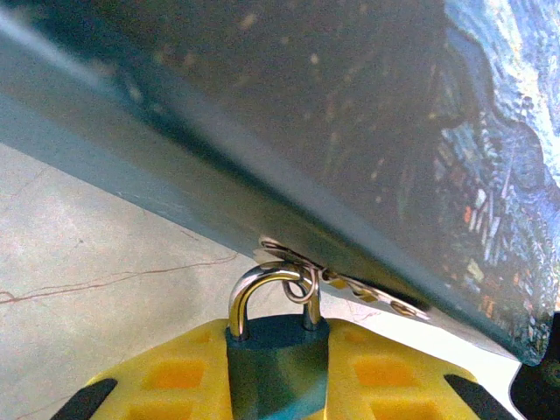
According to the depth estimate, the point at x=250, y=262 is 12.2 cm from the camera.
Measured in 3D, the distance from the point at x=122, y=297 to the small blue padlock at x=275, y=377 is 4.7 cm.
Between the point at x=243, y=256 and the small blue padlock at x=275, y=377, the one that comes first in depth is the small blue padlock at x=275, y=377.
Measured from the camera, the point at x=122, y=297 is 9.3 cm away.
